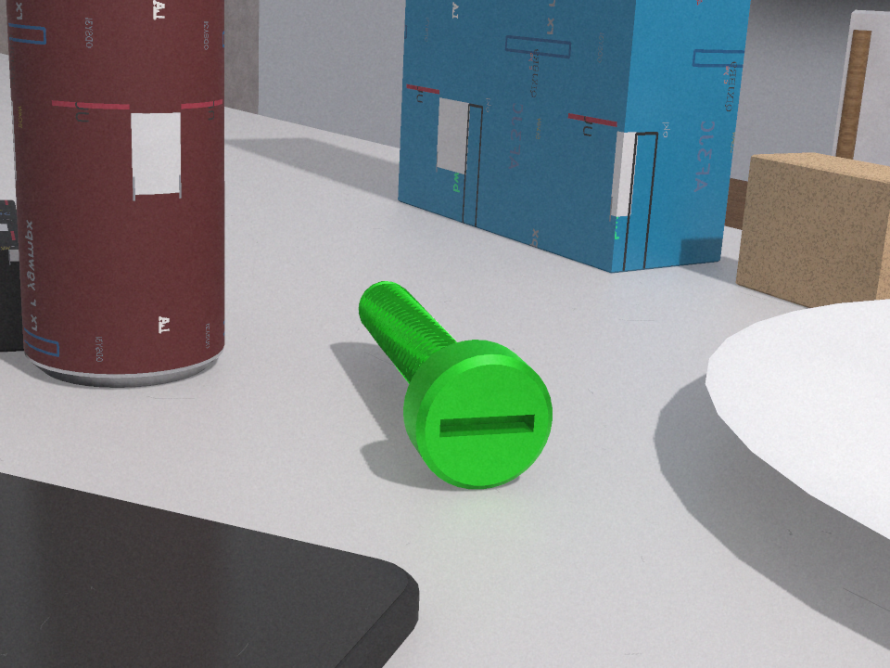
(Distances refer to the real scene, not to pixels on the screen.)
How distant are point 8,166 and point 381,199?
20.8 cm

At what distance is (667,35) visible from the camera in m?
0.445

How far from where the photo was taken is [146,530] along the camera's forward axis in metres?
0.210

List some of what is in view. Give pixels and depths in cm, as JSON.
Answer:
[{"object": "bolt", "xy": [460, 393], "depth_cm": 24.6}]

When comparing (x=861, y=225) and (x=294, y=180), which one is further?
(x=294, y=180)

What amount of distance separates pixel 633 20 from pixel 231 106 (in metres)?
4.632

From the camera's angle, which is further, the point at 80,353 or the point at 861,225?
the point at 861,225

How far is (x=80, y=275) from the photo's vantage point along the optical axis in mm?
294

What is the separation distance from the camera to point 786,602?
21.4 centimetres

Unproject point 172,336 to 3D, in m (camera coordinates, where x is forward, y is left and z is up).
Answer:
(0.305, 0.070, -0.001)

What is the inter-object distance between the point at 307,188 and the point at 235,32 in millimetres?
4455

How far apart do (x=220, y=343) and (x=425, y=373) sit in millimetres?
92

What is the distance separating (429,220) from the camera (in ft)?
1.803

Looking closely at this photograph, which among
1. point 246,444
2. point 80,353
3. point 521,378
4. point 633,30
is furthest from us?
point 633,30

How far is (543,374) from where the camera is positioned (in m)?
0.335

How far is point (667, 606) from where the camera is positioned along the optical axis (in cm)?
21.0

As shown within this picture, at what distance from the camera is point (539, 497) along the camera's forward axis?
0.253 meters

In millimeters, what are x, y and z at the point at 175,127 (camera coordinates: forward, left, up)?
(291, 66, 51)
